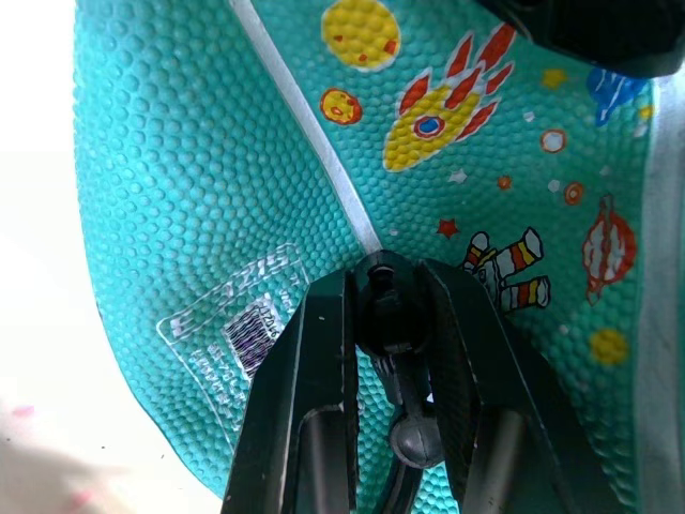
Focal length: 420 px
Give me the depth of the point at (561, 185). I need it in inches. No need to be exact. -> 3
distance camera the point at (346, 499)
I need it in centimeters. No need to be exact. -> 6
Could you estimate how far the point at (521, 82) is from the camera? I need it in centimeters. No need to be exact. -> 7
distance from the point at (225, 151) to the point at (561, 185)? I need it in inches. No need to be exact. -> 2
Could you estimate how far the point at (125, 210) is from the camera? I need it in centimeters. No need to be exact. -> 7
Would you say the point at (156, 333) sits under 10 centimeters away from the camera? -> Yep.
